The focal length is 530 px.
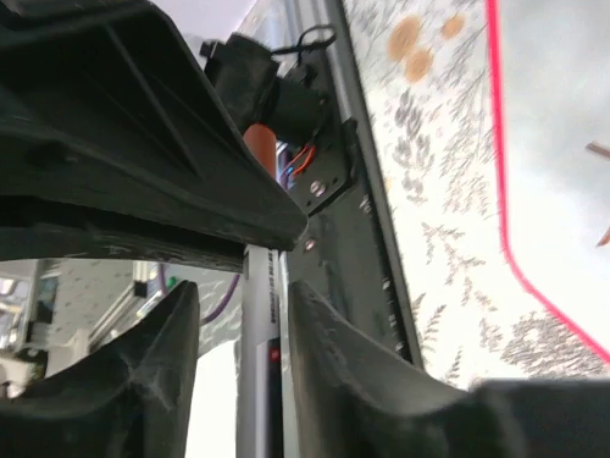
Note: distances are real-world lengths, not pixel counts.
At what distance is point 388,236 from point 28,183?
1.150 ft

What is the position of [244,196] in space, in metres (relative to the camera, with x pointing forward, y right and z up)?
(0.149, -0.018, 0.009)

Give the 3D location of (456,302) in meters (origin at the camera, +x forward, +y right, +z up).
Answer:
(0.364, 0.099, -0.048)

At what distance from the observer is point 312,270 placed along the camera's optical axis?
1.628ft

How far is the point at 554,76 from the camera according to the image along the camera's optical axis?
20.5 centimetres

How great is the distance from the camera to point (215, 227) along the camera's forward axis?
0.139 m

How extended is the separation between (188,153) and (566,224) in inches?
7.01

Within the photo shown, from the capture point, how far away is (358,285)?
0.445 meters

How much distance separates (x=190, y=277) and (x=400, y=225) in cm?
38.2

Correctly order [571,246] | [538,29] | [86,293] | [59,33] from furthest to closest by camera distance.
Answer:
[86,293] → [571,246] → [538,29] → [59,33]

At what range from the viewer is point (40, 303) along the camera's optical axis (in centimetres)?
219.6

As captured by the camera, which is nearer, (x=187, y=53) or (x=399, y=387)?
(x=399, y=387)

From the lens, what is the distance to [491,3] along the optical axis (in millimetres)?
218

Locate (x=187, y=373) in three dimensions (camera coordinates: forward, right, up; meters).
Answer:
(0.106, -0.024, -0.029)

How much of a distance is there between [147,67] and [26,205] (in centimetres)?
5.5

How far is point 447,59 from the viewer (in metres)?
0.425

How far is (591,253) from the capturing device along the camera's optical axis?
0.234m

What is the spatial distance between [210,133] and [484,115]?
27.8cm

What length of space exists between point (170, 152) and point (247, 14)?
72.6cm

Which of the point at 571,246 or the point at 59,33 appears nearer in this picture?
the point at 59,33

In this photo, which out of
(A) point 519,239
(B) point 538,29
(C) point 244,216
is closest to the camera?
(C) point 244,216

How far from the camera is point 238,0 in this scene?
77.3 centimetres

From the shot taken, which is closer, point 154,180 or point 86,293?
point 154,180
